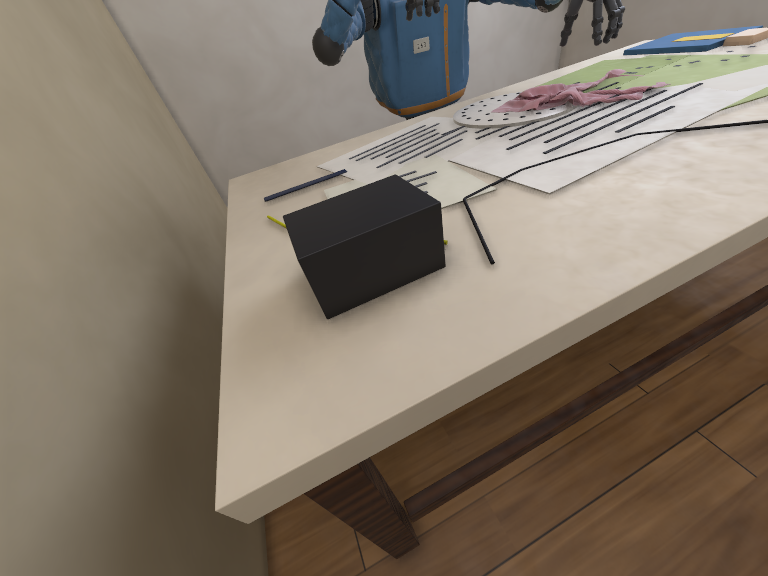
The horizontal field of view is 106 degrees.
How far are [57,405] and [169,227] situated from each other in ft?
2.754

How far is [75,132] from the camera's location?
797mm

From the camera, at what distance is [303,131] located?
215.9 centimetres

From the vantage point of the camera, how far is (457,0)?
105.7 cm

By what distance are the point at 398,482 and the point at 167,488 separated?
0.599m

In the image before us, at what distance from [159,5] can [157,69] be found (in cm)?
30.3

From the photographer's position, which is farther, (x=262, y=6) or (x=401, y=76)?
(x=262, y=6)

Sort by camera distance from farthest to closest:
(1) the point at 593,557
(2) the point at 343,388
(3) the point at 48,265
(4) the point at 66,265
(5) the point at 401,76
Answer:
1. (5) the point at 401,76
2. (1) the point at 593,557
3. (4) the point at 66,265
4. (3) the point at 48,265
5. (2) the point at 343,388

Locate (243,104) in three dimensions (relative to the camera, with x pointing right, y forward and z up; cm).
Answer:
(-94.5, 193.6, 123.5)

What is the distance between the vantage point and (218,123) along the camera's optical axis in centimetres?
194.0

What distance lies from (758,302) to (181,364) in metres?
1.599

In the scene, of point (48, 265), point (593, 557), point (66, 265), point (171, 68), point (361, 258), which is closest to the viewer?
point (361, 258)

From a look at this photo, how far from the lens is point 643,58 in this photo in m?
1.042

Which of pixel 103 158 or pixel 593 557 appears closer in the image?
pixel 593 557

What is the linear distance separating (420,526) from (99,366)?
0.859 metres

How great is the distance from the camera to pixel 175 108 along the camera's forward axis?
181.6 centimetres

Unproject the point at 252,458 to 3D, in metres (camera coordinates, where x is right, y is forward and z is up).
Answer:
(-0.120, 0.262, -0.155)

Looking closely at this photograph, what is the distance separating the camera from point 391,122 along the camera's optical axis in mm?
2369

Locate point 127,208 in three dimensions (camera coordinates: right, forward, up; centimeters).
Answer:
(-78.9, 88.5, 24.5)

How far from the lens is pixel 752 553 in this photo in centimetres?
64.5

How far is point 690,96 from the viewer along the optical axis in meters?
0.683

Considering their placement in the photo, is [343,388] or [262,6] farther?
[262,6]

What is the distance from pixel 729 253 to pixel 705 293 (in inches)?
44.98
